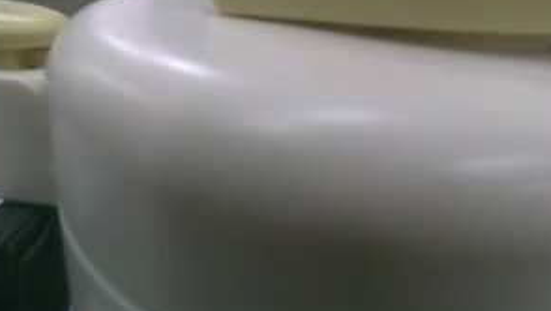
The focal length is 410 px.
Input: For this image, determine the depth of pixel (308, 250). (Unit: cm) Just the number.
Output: 4.7
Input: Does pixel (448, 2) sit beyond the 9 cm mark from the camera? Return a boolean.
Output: False
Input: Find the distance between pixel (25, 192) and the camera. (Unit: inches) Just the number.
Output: 2.8
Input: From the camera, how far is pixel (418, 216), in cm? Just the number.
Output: 4.5
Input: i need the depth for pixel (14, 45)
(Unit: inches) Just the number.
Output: 2.6
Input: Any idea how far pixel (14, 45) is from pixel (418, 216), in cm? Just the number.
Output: 7.0
